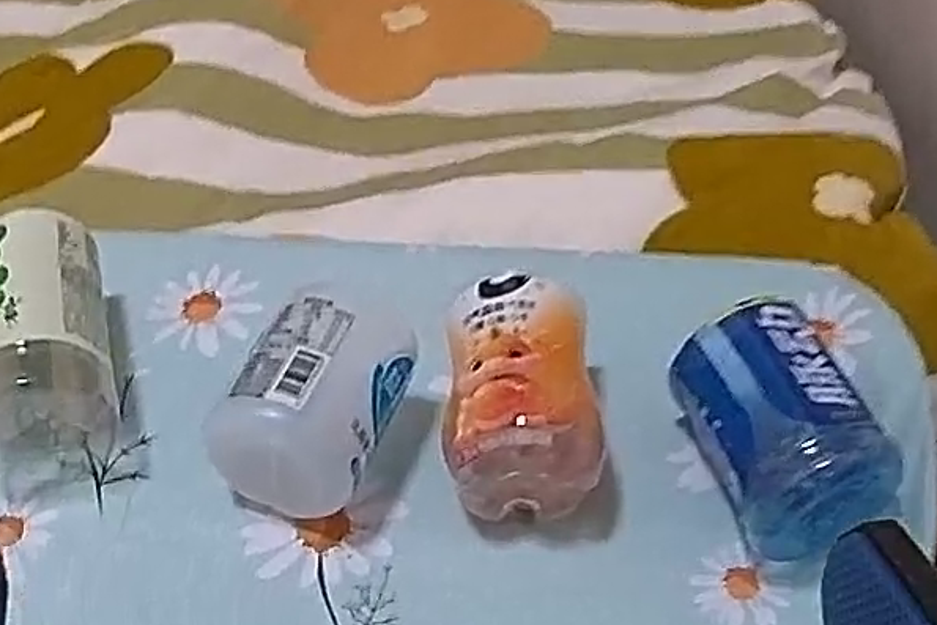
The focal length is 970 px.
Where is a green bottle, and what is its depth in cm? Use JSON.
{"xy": [35, 340], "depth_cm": 35.8}
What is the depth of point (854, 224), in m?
0.58
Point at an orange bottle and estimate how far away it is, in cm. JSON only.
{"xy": [517, 403], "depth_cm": 33.8}
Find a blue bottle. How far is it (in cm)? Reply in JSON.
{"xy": [785, 425], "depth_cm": 32.8}
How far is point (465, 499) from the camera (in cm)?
35.6
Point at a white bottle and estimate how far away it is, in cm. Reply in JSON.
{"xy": [312, 395], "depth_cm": 34.1}
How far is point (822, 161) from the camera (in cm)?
63.1
